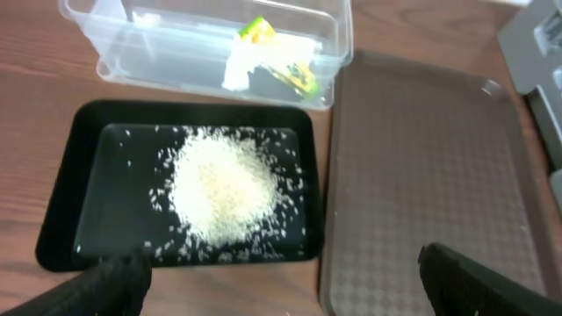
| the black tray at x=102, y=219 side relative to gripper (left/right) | Left |
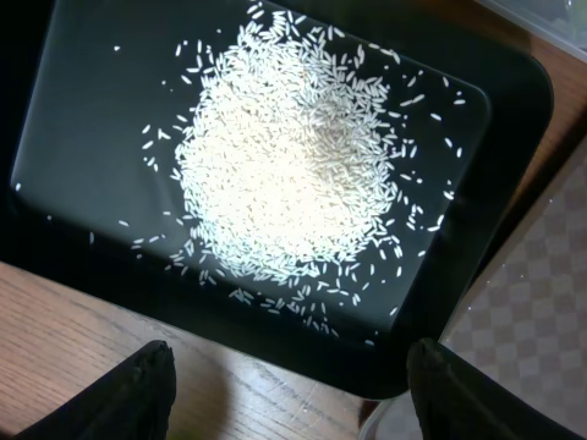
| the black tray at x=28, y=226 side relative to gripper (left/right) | Left |
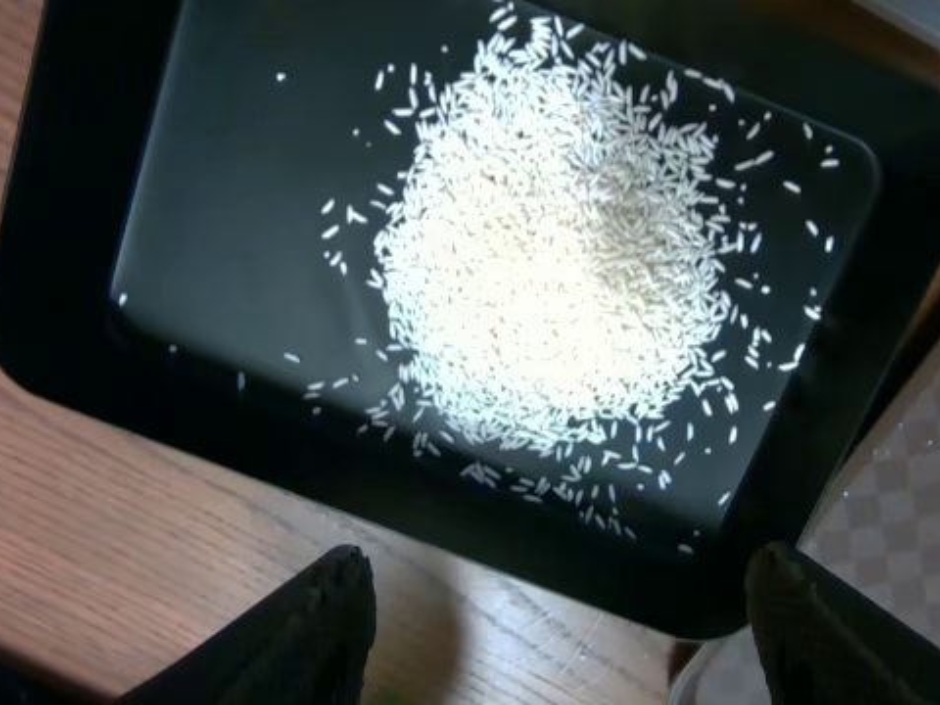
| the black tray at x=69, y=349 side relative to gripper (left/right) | Left |
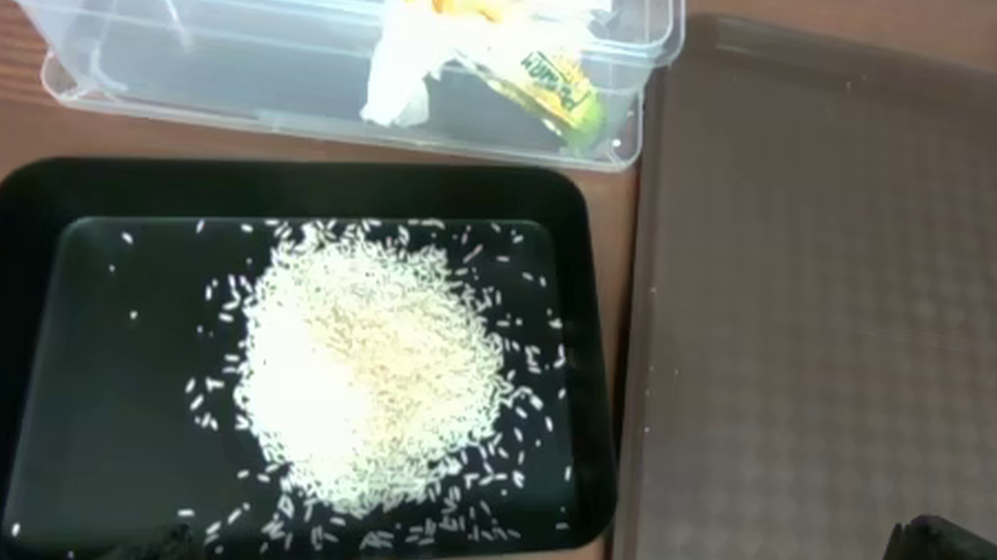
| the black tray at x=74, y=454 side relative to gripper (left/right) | Left |
